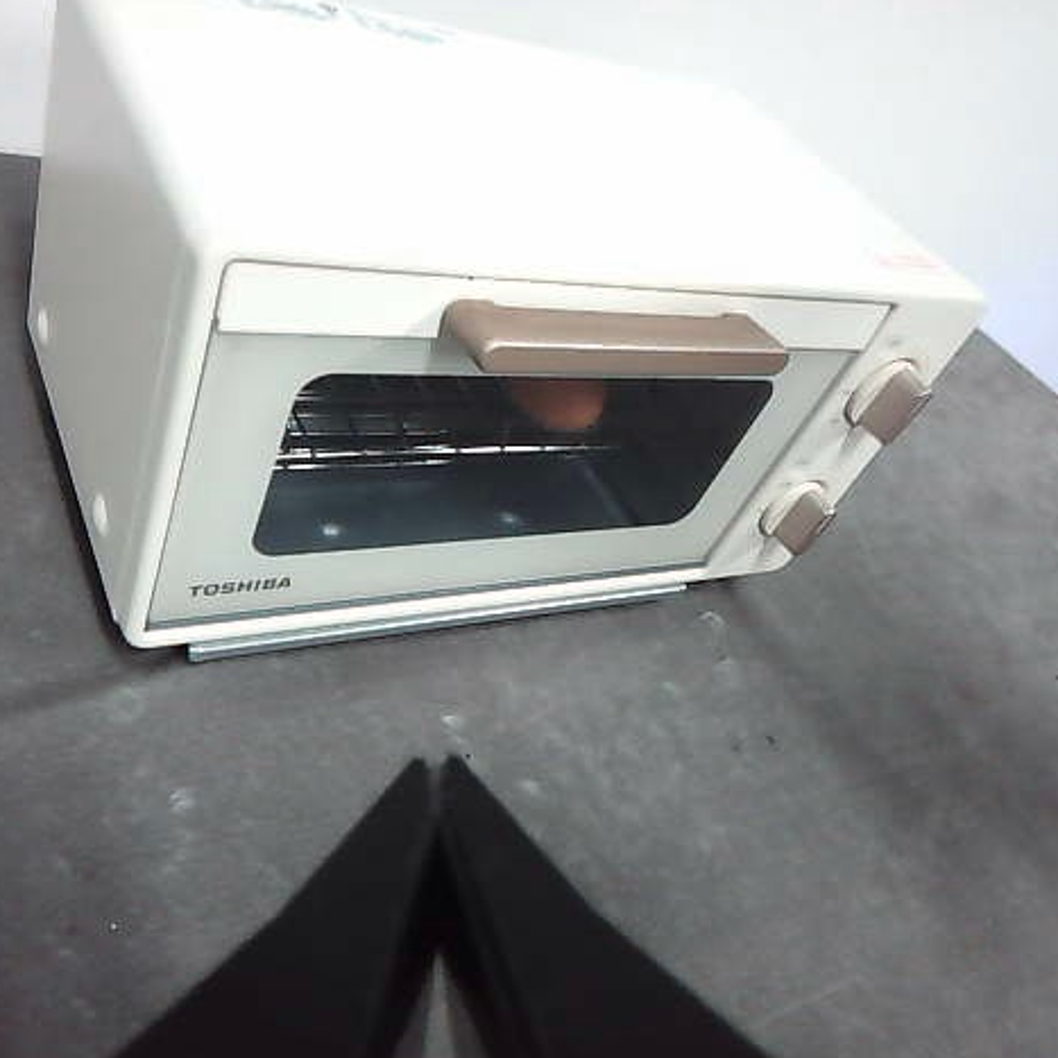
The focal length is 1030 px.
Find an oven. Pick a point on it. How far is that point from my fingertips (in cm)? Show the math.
Where the fingertips would meet: pixel (446, 785), depth ~ 12.3 cm
Oven: pixel (379, 177), depth ~ 34.0 cm
Forward = object depth - fingertip depth = 34.0 - 12.3 = 21.7 cm
Right of the fingertips ~ -2.0 cm
Down from the fingertips ~ -14.9 cm
Distance = sqrt(forward**2 + right**2 + down**2) = sqrt(21.7**2 + (-2.0)**2 + (-14.9)**2) = 26.4 cm
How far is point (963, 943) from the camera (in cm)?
46.2
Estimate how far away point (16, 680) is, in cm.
39.8
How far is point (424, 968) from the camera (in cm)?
10.3
